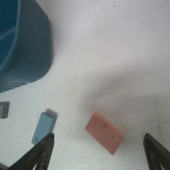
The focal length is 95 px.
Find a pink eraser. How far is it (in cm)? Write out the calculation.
Location: (104, 132)
Edges: (97, 141), (112, 124)
Size in pixels = √((112 - 97)² + (141 - 124)²) = 23 px
True size ≈ 2.6 cm
Distance from the camera = focal length · true size / size in pixels = 95 · 2.6 / 23 = 10.7 cm
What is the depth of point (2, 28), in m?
0.220
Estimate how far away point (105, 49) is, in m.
0.145
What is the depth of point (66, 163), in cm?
13.2
